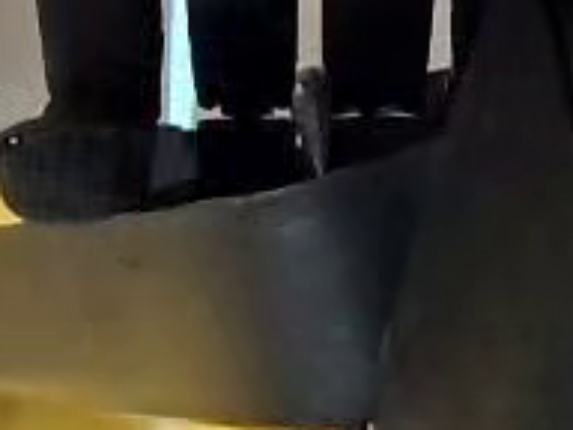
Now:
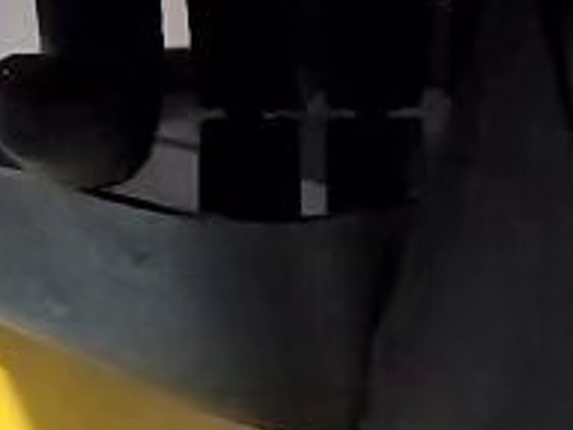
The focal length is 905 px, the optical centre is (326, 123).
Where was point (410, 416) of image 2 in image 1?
on the gripper
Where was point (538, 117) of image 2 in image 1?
on the gripper
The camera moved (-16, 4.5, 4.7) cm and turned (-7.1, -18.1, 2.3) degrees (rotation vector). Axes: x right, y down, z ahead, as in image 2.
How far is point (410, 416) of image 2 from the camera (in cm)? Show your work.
In image 1: it moves with the camera, so can't triangulate
Estimated depth ≈ 7.7 cm
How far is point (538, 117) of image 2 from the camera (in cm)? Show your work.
In image 1: it moves with the camera, so can't triangulate
Estimated depth ≈ 6.1 cm
